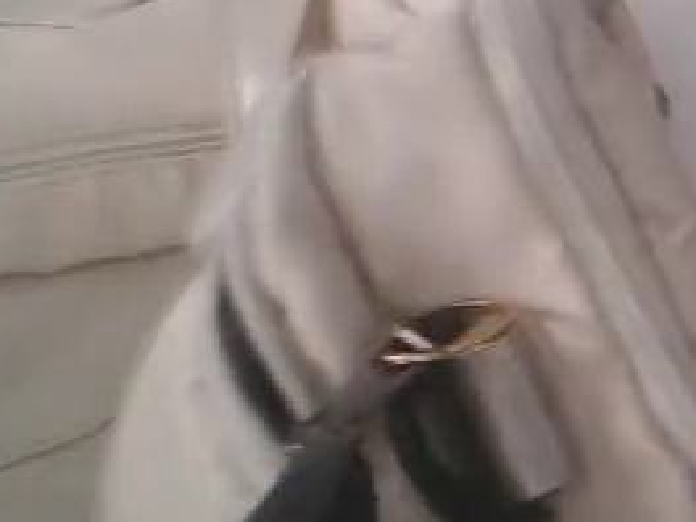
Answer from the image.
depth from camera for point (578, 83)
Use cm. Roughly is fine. 26 cm.
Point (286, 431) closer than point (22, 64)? Yes.
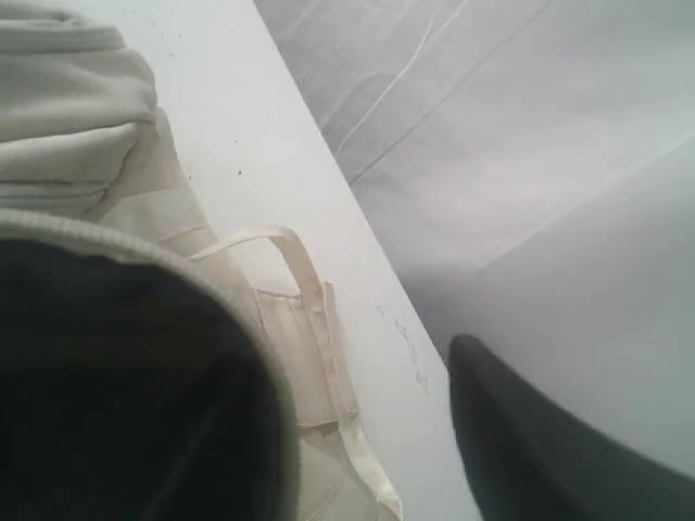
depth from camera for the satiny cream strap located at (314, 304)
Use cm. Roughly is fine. 44 cm.
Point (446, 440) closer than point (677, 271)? No.
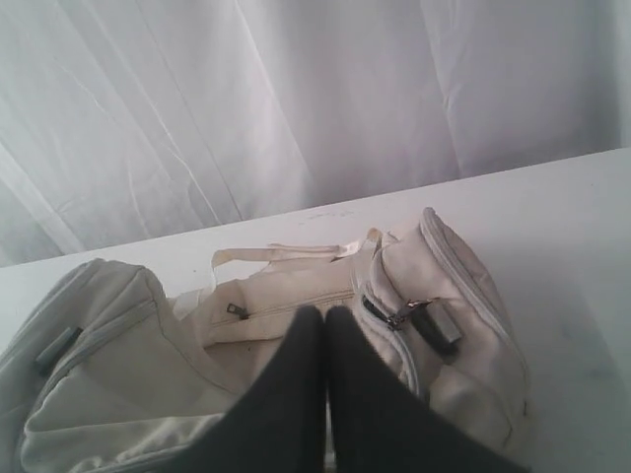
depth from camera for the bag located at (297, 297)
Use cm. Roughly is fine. 57 cm.
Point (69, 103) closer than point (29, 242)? Yes.
